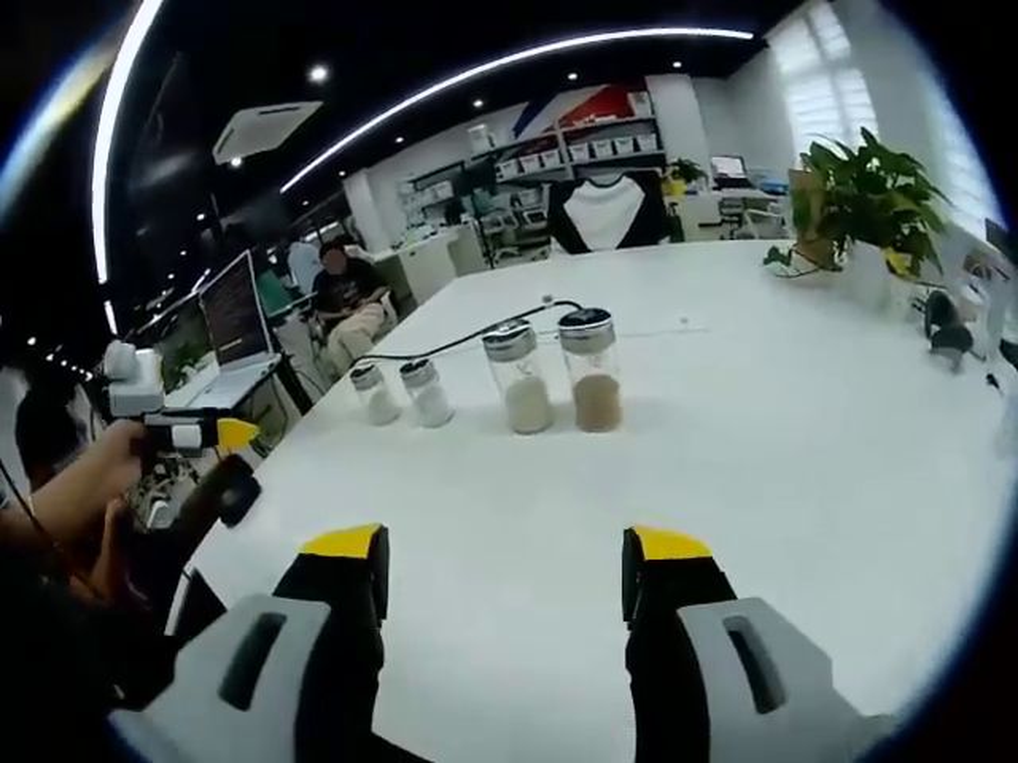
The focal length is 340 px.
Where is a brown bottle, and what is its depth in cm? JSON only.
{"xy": [594, 371], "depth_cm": 31.7}
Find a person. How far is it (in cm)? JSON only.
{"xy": [338, 294], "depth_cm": 209.5}
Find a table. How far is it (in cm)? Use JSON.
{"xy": [764, 477], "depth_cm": 22.7}
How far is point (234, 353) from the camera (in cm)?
63.8
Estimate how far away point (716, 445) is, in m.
0.28
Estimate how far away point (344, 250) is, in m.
2.03
